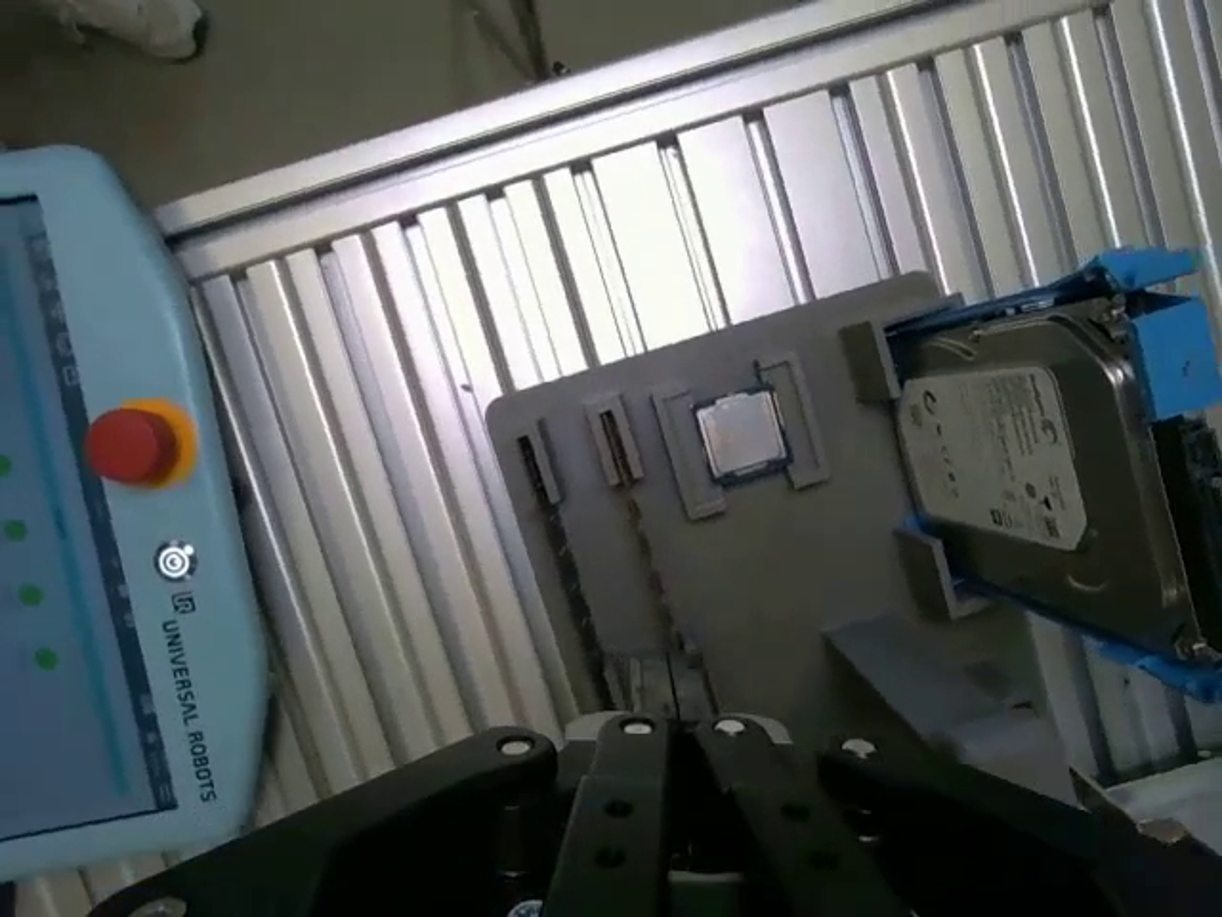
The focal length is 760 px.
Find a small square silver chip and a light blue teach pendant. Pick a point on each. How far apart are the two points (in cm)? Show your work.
Small square silver chip: pixel (743, 436), depth ≈ 32.0 cm
Light blue teach pendant: pixel (96, 575), depth ≈ 31.3 cm
Offset in the image plane ≈ 27.8 cm
Depth offset = 32.0 − 31.3 = 0.7 cm
Distance = √(offset in the image plane² + depth offset²) = √(27.8² + 0.7²) = 27.8 cm
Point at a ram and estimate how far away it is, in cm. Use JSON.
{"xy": [577, 583], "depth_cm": 33.6}
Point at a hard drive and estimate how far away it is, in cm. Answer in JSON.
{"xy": [1032, 480], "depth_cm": 23.7}
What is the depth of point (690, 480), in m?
0.325
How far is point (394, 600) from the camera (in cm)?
34.6
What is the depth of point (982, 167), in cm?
32.9
